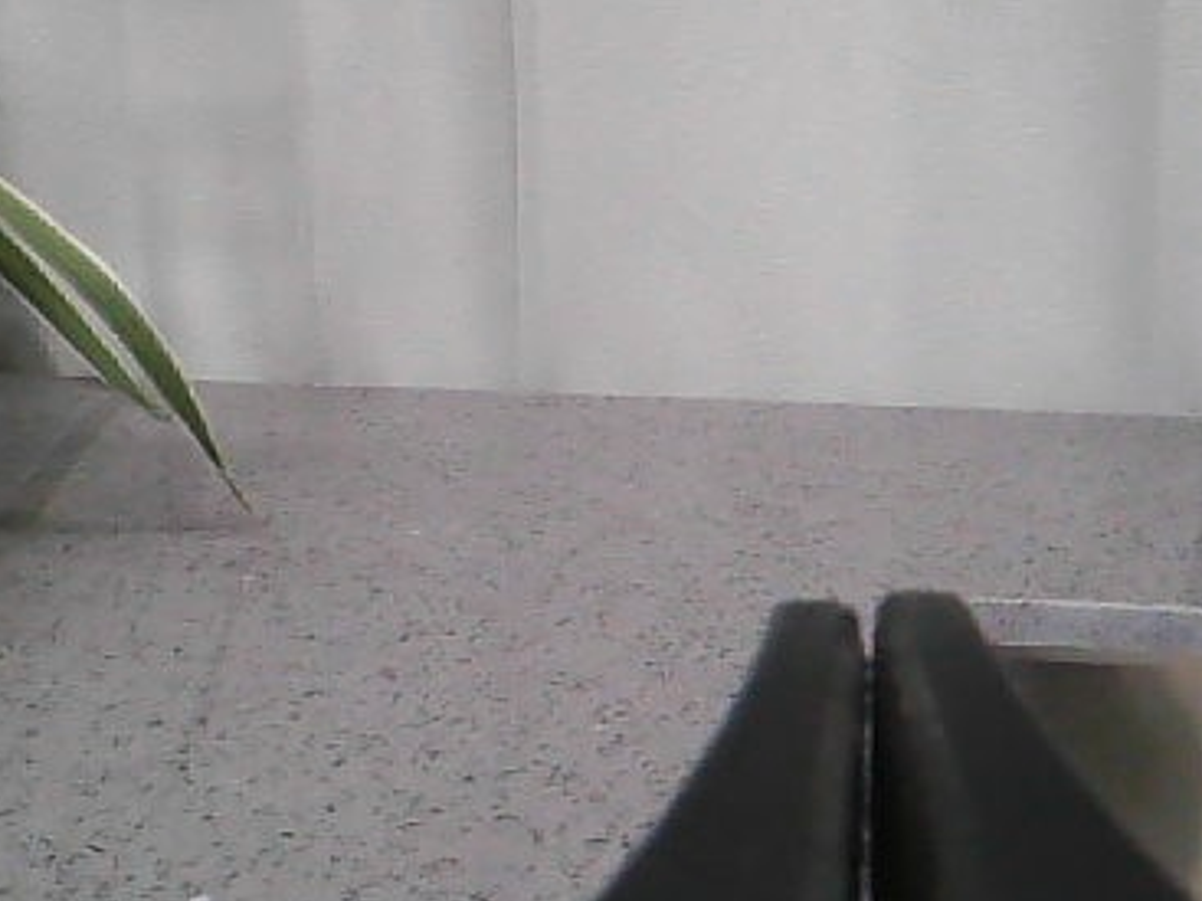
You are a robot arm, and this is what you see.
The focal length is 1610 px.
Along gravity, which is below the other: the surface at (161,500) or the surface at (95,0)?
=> surface at (161,500)
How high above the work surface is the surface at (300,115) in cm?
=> 10.4
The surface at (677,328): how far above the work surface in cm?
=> 2.8
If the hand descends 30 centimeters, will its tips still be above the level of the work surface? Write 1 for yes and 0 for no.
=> 0
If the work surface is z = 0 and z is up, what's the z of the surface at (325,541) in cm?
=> 0.0
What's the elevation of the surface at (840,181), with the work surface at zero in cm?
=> 8.6
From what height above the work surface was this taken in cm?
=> 20.2
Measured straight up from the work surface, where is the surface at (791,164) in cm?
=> 9.2
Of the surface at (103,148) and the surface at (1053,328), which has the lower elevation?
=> surface at (1053,328)
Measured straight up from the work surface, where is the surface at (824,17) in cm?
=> 14.7
